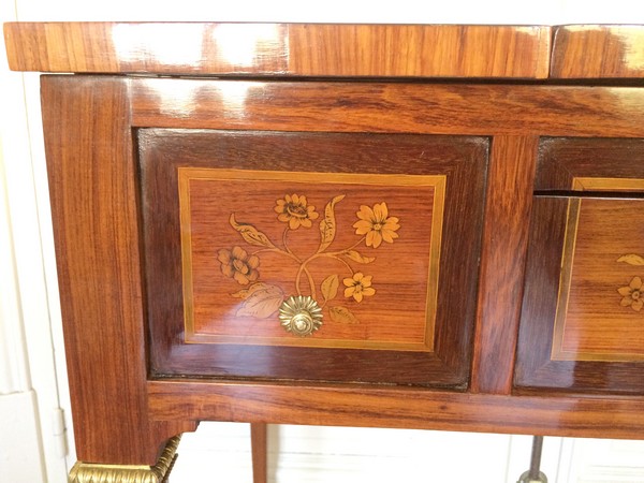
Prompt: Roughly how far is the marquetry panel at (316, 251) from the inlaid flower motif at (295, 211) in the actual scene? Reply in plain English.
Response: The distance is about 28 mm.

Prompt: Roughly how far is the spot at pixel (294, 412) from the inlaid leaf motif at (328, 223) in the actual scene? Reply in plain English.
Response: The distance is about 126 mm.

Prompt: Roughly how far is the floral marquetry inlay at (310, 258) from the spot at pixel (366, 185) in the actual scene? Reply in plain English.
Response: The distance is about 57 mm.

